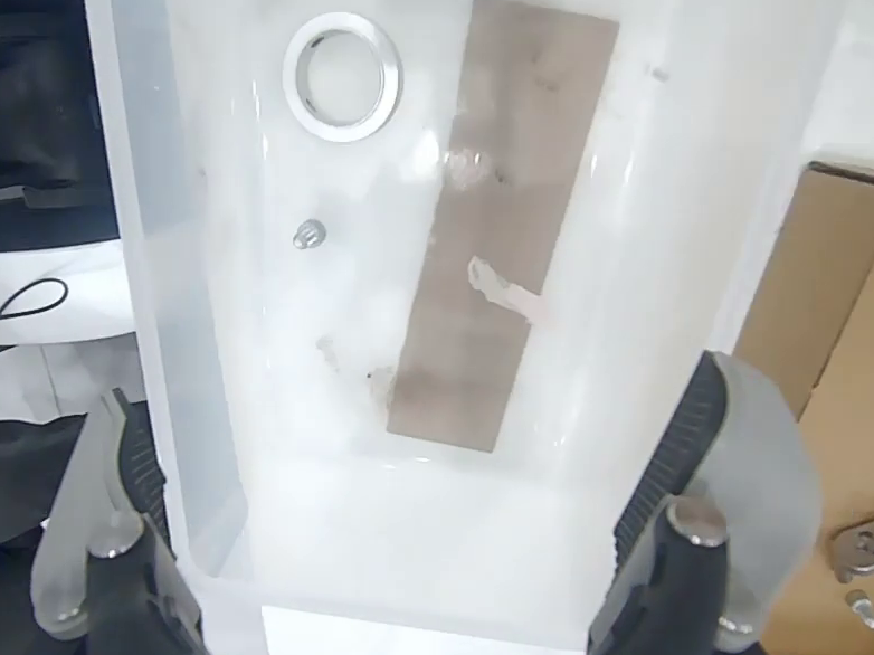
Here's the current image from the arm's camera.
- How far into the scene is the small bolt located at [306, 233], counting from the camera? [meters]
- 0.252 meters.
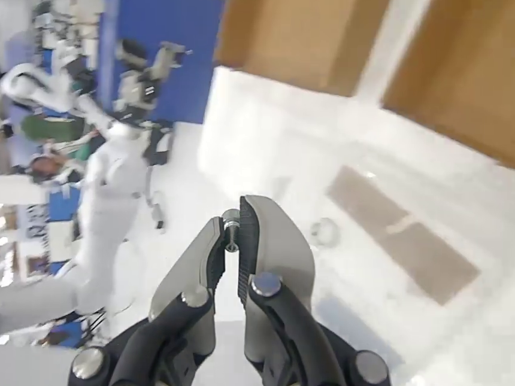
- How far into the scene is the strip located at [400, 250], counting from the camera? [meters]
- 0.371 meters.
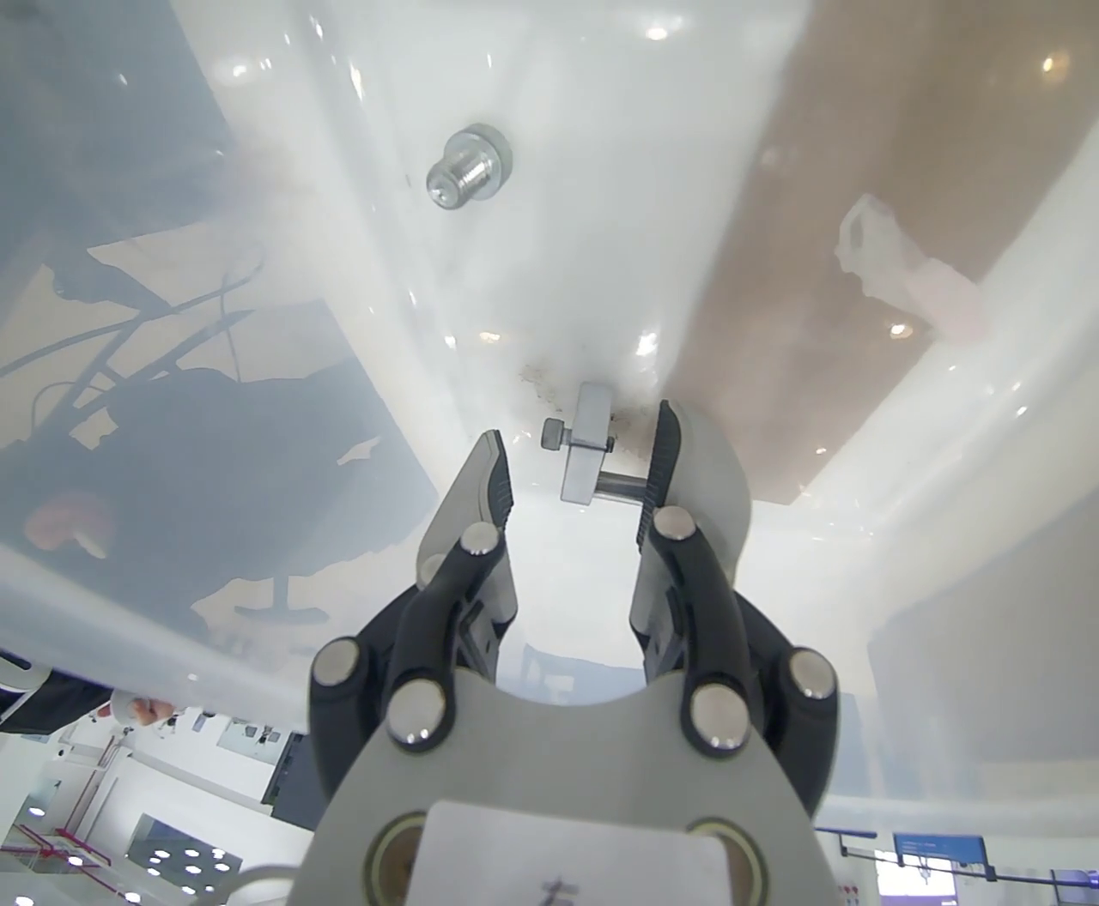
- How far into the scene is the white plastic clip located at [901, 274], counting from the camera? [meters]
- 0.091 meters.
